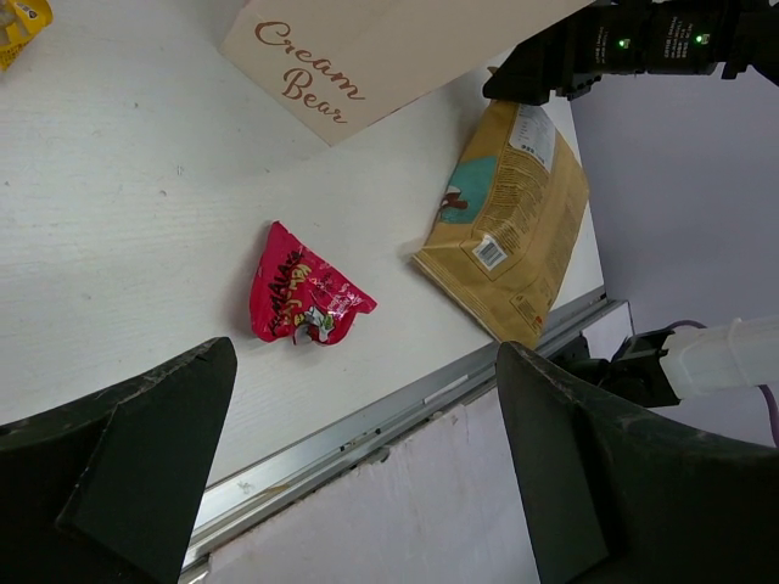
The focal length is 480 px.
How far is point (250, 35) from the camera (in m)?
0.312
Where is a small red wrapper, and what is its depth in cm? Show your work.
Location: (298, 291)
Edge pixels: (258, 270), (340, 339)
Size in pixels = √((340 − 258)² + (339 − 270)²) = 107 px
Physical size ≈ 7.8 cm
Depth = focal length × physical size / size in pixels = 480 × 7.8 / 107 = 35.0 cm
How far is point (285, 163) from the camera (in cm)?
36.6
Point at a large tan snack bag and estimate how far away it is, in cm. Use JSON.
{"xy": [499, 246], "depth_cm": 45.0}
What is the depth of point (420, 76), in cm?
29.7
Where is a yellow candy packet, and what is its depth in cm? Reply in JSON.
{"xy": [22, 18], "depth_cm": 23.4}
